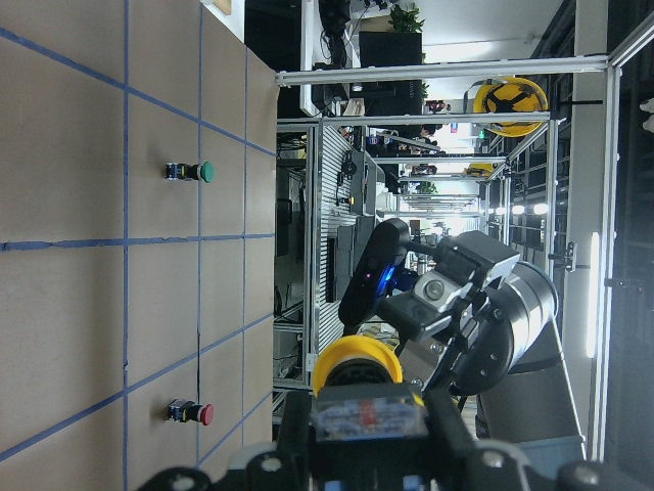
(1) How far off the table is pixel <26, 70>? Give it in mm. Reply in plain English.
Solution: Measured up from the table, pixel <26, 70> is at 0 mm.
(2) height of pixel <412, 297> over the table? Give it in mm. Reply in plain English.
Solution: Relative to the table, the height of pixel <412, 297> is 465 mm.
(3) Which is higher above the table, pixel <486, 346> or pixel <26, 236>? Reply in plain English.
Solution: Of pixel <486, 346> and pixel <26, 236>, pixel <486, 346> is higher.
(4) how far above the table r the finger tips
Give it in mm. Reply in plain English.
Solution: To bring its tips level with the table, the hand must descend 453 mm.
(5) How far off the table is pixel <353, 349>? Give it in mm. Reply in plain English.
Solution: Relative to the table, the height of pixel <353, 349> is 444 mm.
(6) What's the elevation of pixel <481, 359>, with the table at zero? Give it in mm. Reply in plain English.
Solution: Measured up from the table, pixel <481, 359> is at 505 mm.
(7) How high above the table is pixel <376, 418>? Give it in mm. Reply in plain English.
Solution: Measured up from the table, pixel <376, 418> is at 459 mm.
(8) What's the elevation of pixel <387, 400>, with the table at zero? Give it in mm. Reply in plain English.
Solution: Pixel <387, 400> is 461 mm above the table.
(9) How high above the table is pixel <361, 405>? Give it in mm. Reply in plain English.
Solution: Relative to the table, the height of pixel <361, 405> is 454 mm.
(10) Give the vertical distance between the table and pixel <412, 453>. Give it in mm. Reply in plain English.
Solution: Pixel <412, 453> is 469 mm above the table.
